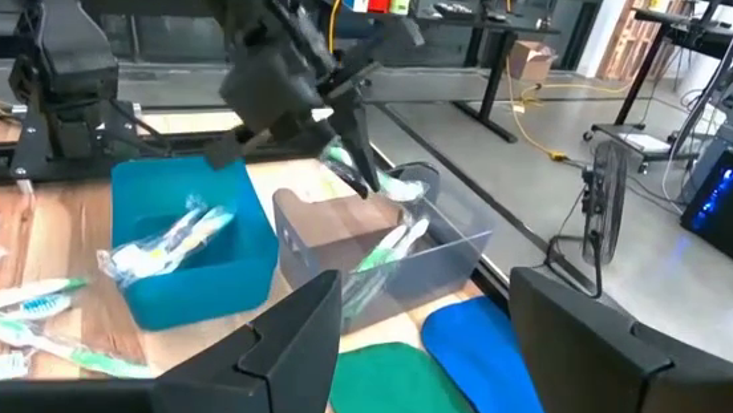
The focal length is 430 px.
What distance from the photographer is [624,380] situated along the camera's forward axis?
0.060m

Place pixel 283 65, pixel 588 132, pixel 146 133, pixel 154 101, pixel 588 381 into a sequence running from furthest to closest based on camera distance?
1. pixel 588 132
2. pixel 154 101
3. pixel 146 133
4. pixel 283 65
5. pixel 588 381

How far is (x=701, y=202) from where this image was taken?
230.5cm

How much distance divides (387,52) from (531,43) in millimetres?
4240

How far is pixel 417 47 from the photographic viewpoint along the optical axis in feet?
0.917

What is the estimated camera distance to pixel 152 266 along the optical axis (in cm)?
33.6

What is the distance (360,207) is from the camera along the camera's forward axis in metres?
0.499

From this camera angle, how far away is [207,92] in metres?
2.843

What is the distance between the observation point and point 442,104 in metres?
3.535

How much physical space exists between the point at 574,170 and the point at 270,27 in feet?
9.564

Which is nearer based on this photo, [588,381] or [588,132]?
[588,381]

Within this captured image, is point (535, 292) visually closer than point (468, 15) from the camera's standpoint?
Yes

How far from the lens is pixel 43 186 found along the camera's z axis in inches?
19.88

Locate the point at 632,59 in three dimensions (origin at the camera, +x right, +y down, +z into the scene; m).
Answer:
(2.710, -1.500, 4.173)

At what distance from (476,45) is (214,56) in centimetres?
226.2

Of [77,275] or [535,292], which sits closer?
[535,292]

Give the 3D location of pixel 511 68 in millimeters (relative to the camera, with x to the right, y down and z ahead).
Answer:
(1384, -1310, 3982)

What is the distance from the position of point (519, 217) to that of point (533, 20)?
152.9 centimetres

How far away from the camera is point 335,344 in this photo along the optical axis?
9.5cm

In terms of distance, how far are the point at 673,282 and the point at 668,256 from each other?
23.0 centimetres

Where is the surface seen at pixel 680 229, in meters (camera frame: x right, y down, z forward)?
(1.824, 0.131, 2.360)

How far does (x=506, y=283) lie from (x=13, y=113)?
68.7cm

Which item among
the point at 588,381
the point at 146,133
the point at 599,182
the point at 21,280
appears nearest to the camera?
the point at 588,381
